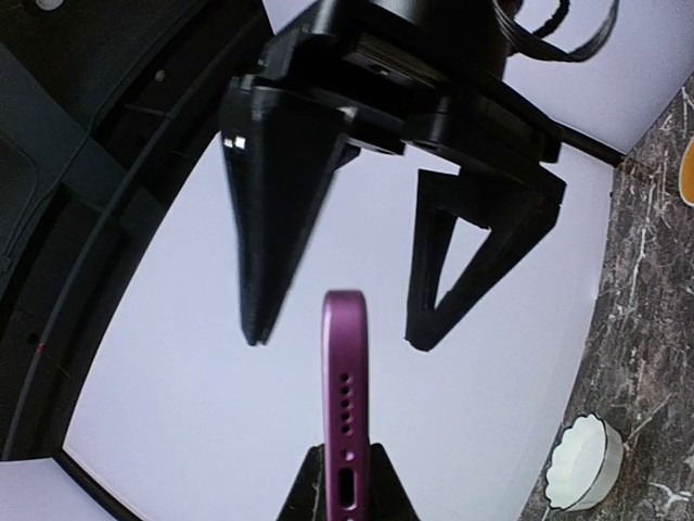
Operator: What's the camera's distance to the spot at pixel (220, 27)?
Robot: The spot at pixel (220, 27) sits about 282.2 cm away.
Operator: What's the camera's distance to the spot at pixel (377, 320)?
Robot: The spot at pixel (377, 320) sits about 68.2 cm away.
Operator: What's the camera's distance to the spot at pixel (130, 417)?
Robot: The spot at pixel (130, 417) sits about 67.1 cm away.
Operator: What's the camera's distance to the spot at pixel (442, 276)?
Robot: The spot at pixel (442, 276) sits about 69.5 cm away.
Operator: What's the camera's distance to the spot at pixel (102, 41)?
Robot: The spot at pixel (102, 41) sits about 208.1 cm away.
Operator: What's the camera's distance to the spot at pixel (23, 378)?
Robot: The spot at pixel (23, 378) sits about 204.3 cm away.
